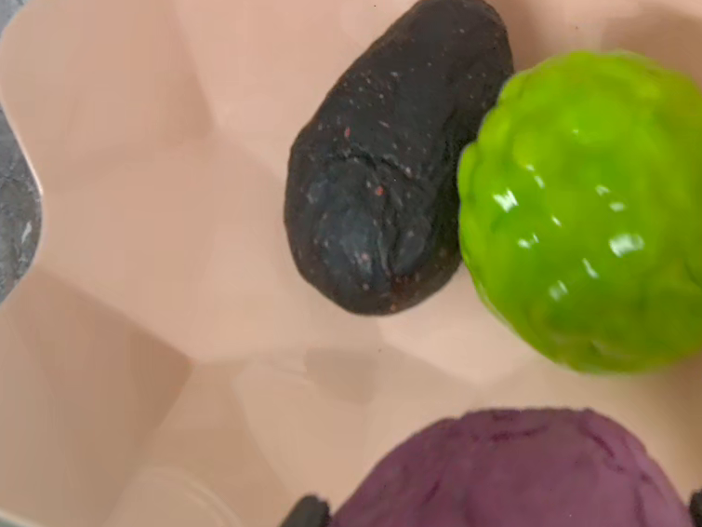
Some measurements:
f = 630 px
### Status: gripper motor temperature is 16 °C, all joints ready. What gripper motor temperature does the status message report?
The reported gripper motor temperature is 16 °C.

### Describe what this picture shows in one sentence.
A dark avocado-shaped object, a shiny bumpy green object and a rounded purple object are in or over a pale pink bowl with a wavy edge.

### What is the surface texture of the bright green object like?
Glossy and bumpy

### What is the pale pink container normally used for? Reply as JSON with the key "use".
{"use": "holding fruit or other items"}

### How far apart, point to point, are the dark avocado at (394, 168) and the bumpy lime-green ball at (605, 214)?
5.9cm

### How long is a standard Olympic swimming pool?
50 metres

### Which is at less depth: point (621, 187) or point (337, 168)?
point (621, 187)

### Need the farther of the bumpy lime-green ball at (605, 214) and the dark avocado at (394, 168) from the camera.
the dark avocado

